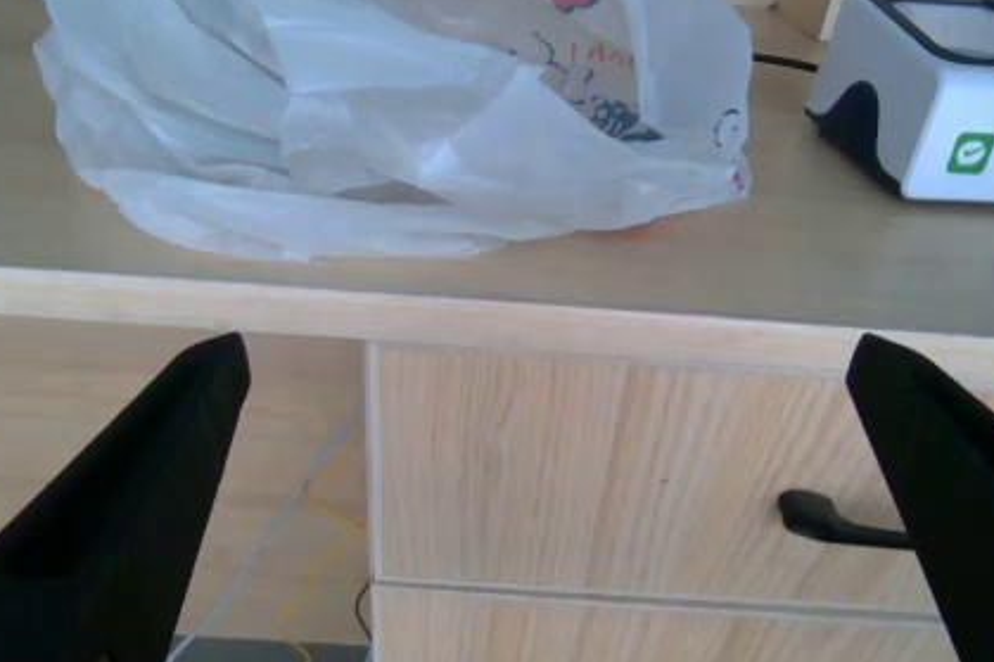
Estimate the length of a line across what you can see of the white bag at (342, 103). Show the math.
True span ≈ 27.1 cm
Edges: (55, 103), (746, 103)
Span in pixels = 746 - 55 = 691 px
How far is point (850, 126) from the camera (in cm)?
36.7
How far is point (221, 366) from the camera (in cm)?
11.6
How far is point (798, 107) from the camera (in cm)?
43.3
